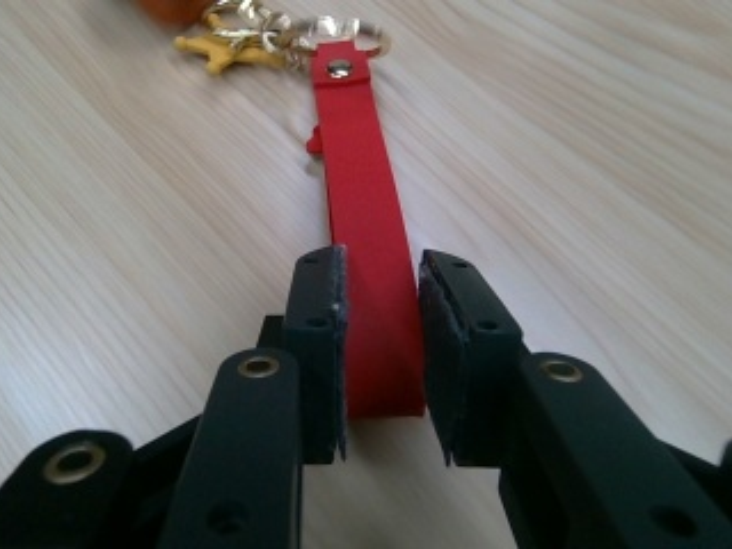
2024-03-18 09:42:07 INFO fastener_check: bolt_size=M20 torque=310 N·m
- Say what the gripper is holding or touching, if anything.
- The gripper's jaws are on either side of the lower end of a red strap, close to or touching its edges.
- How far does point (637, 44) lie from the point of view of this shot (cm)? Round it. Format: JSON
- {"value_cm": 17}
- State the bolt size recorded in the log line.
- The recorded bolt size is M20.
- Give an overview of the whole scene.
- A red strap with a metal rivet lies on a light wood-grain surface, with its lower end between the two black jaws of a gripper. At the top, the strap joins a metal ring and chain with a yellow charm, and part of an orange object is visible at the edge of the view.
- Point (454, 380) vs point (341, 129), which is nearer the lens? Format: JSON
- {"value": "point (454, 380)"}
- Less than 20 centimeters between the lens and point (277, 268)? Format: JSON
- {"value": true}
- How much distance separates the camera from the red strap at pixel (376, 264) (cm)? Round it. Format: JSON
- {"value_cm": 10}
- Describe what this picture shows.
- A black two-jaw gripper is positioned around a red strap keychain lying on a pale wood-grain surface.
